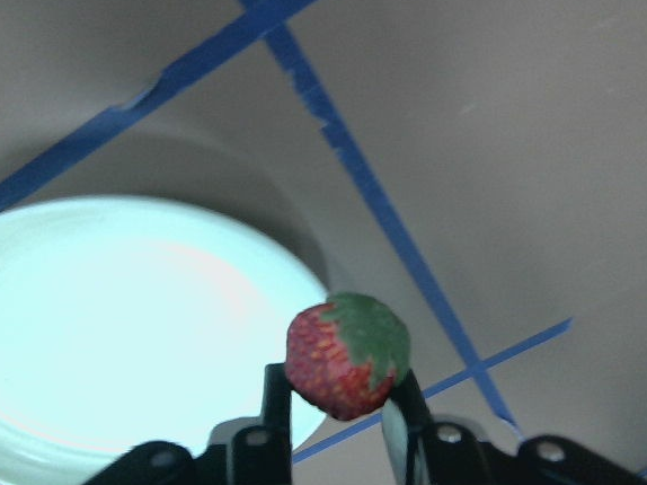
1. Does the strawberry located at column 346, row 355 measure more than 60 mm in width?
no
2. Which direction, right or left, would a robot push the plate located at column 104, row 325 to get it to the strawberry located at column 346, row 355?
right
3. With respect to the camera, is the strawberry located at column 346, row 355 moved farther or closer when it's brought to the plate located at column 104, row 325?
farther
